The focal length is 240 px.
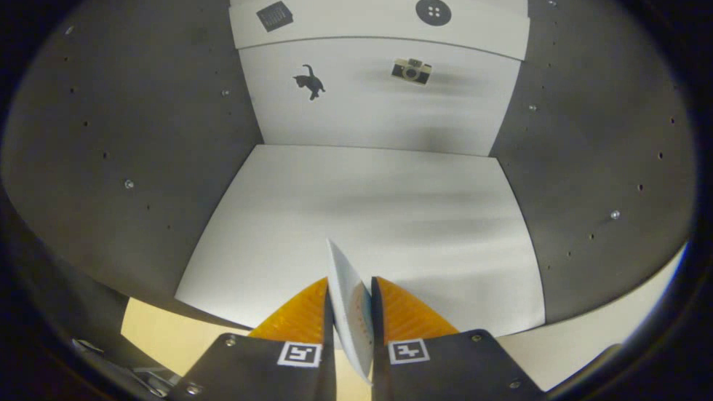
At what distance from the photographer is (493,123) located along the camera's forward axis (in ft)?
0.85

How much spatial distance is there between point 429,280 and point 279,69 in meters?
0.31

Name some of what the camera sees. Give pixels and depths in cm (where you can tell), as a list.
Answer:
- open cabinet (123, 136)
- thin white card (348, 302)
- white shelf floor (377, 208): 24.2 cm

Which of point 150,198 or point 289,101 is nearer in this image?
point 150,198

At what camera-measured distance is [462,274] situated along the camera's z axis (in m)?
0.19

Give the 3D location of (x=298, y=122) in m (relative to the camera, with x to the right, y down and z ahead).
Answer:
(-0.079, -0.121, 0.301)

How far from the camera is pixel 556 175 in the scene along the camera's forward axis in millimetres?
163

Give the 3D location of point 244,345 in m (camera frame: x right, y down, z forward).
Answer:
(-0.041, 0.063, 0.066)

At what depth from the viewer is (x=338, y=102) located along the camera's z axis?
0.887 feet

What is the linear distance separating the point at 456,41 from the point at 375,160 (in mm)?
191

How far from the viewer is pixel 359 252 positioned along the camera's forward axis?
8.32 inches

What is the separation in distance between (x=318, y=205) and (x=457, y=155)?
0.19m

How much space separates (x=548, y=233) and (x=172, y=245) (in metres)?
0.35

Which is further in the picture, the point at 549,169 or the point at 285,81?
the point at 285,81

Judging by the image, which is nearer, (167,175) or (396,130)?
(167,175)

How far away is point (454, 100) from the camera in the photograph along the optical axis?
246mm

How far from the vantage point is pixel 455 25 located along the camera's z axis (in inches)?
6.57

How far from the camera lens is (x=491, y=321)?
15.9 centimetres
